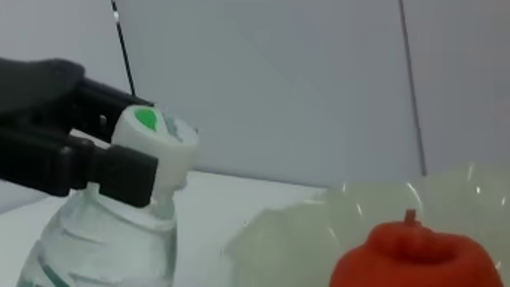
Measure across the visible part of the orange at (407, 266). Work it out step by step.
True span ≈ 7.8 cm
Edge pixels: (328, 283), (487, 251)
Span in pixels = √((487 - 328)² + (283 - 251)²) = 162 px
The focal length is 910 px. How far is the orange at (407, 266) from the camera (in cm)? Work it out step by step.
Depth = focal length · true span / span in pixels = 910 · 7.8 / 162 = 43.8 cm
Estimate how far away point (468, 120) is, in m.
0.63
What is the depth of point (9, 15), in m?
0.92
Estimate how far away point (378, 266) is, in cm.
44.3
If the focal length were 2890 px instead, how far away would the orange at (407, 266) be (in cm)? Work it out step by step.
Depth = focal length · true span / span in pixels = 2890 · 7.8 / 162 = 139.1 cm
